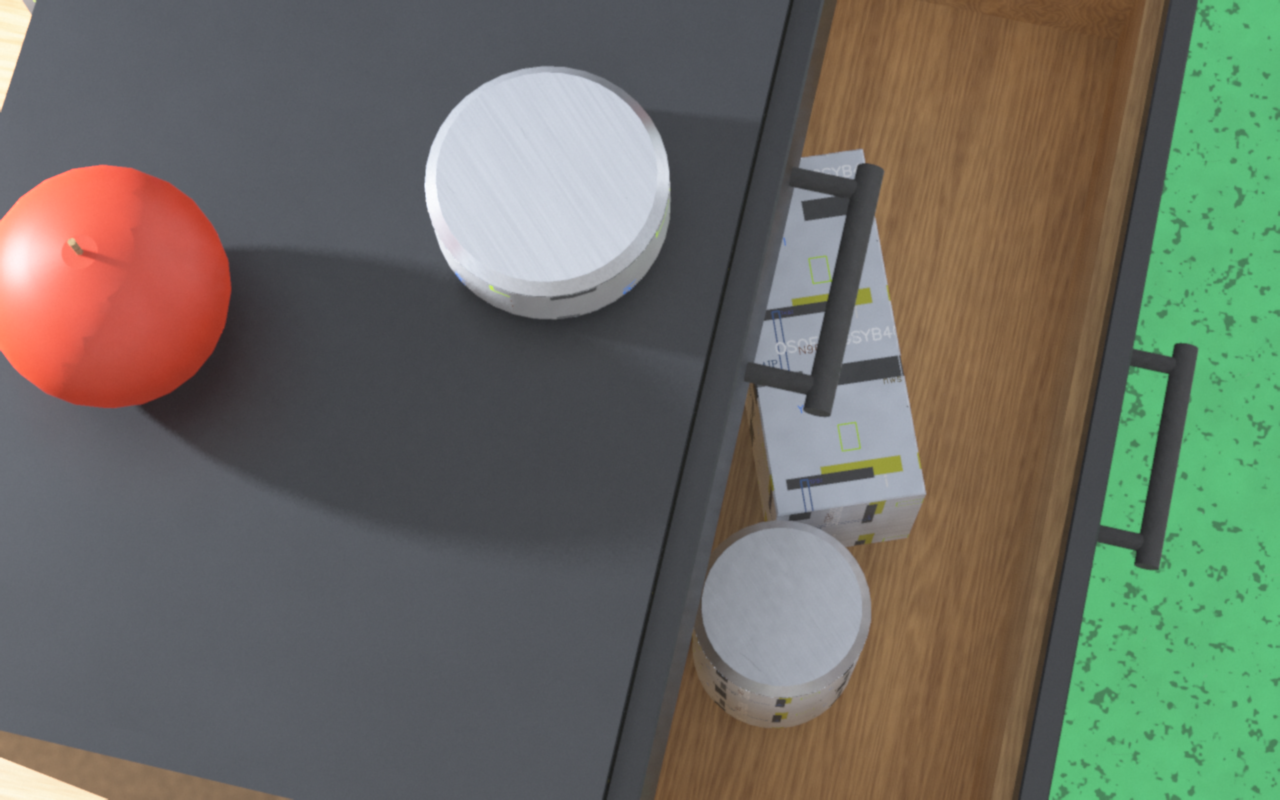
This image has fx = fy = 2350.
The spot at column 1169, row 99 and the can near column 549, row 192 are 13.0 in apart.
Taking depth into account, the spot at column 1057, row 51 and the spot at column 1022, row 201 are 3.1 in apart.
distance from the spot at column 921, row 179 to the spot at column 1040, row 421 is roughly 5.2 in
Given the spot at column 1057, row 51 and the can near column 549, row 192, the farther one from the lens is the spot at column 1057, row 51.
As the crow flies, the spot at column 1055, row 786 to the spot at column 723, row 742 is 35.0 in.
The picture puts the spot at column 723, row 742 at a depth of 41.9 in.
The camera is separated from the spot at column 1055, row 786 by 74.3 in.
